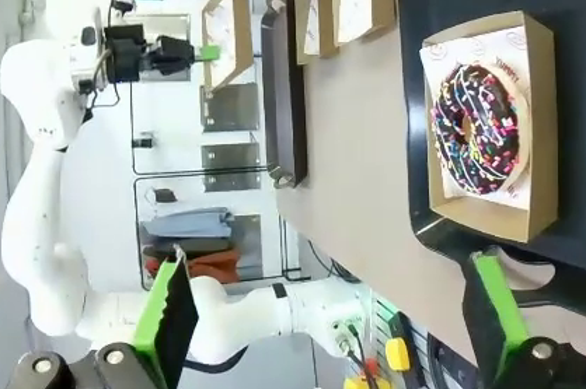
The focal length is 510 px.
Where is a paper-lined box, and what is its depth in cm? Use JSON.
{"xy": [226, 13], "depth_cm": 72.2}
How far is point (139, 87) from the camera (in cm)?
404.9
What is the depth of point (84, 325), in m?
0.89
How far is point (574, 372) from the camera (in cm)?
8.6
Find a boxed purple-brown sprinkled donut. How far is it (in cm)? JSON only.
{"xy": [488, 65], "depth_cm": 32.8}
